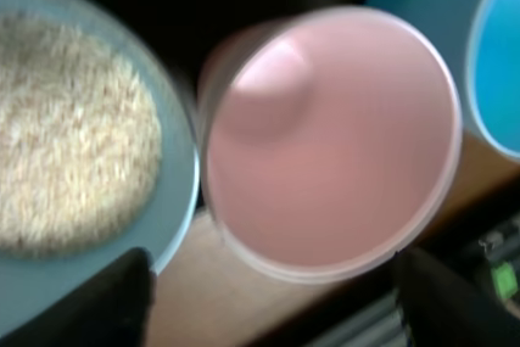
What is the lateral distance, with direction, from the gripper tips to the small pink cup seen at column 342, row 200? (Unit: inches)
right 1.0

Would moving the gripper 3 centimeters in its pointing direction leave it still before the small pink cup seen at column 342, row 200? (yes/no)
yes

